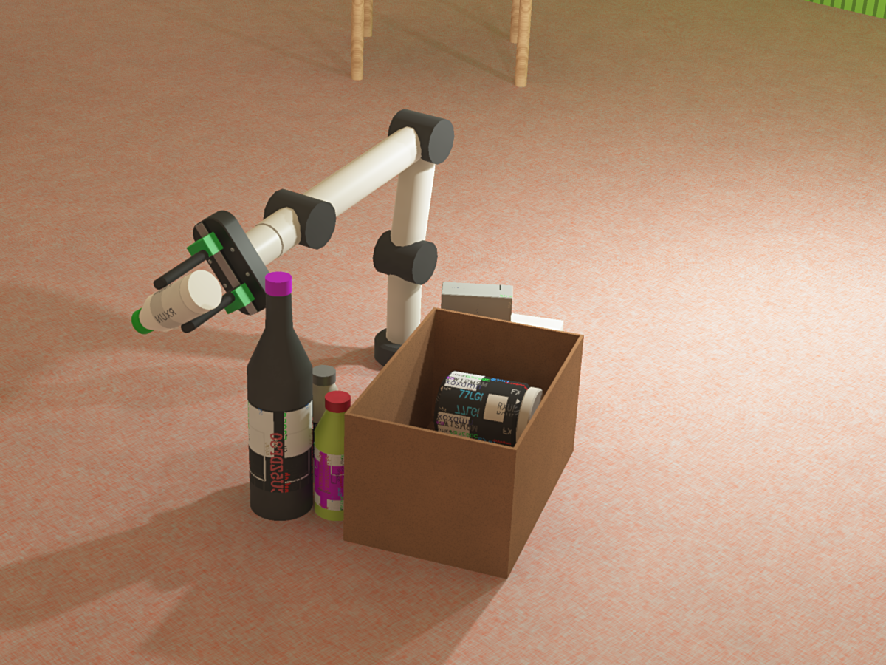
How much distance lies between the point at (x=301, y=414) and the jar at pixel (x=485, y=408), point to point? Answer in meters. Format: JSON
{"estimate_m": 0.24}

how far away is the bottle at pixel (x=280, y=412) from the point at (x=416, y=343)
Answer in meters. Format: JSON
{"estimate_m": 0.23}

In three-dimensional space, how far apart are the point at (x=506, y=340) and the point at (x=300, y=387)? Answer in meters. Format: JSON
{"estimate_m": 0.32}

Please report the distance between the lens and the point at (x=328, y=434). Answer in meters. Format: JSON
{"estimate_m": 1.66}

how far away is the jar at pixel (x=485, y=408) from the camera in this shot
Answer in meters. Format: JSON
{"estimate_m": 1.76}

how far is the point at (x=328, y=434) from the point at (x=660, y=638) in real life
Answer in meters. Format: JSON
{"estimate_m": 0.44}

